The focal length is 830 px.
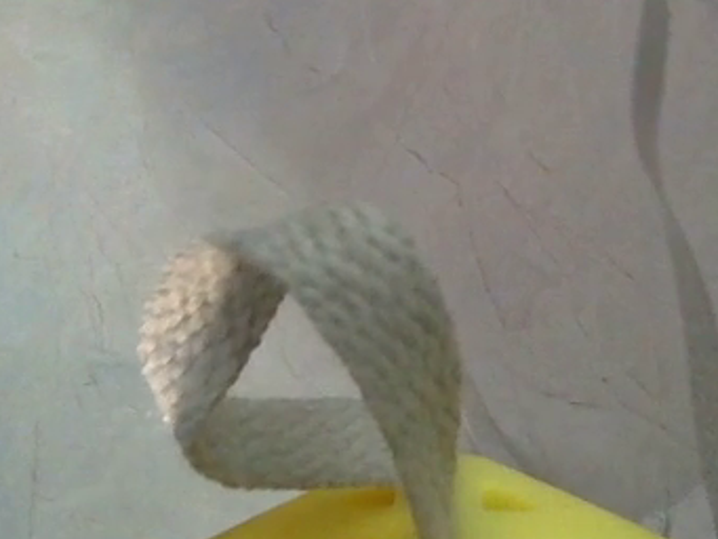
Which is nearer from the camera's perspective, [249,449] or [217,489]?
[249,449]

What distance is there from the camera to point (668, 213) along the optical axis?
27.1 centimetres

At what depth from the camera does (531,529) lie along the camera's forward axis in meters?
0.075

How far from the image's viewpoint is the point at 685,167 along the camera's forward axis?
27.4cm

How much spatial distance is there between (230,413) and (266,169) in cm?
28.3

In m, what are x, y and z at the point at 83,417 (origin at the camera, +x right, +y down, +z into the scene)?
(-0.108, 0.058, 0.342)

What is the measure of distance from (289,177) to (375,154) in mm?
39

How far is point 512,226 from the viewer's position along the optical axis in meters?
0.293

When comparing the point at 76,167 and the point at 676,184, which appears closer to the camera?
the point at 676,184

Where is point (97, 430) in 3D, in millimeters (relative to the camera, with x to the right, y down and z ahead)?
(-100, 62, 336)

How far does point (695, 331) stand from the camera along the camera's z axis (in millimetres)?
254

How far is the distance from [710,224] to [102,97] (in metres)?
0.289

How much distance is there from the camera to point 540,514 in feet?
0.253

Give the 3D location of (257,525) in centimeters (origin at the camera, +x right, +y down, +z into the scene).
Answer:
(-0.9, 2.3, 7.8)

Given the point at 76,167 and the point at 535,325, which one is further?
the point at 76,167

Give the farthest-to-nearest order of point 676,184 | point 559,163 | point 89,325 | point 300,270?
point 89,325 > point 559,163 > point 676,184 > point 300,270

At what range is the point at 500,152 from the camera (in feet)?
1.005

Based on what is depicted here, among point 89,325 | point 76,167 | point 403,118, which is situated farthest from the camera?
point 76,167

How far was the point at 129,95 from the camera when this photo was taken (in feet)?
1.316

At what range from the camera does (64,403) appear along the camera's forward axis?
13.71 inches

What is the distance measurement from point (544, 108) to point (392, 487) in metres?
0.246

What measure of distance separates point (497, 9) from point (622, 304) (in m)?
0.137

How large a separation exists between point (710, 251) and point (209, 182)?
206 millimetres
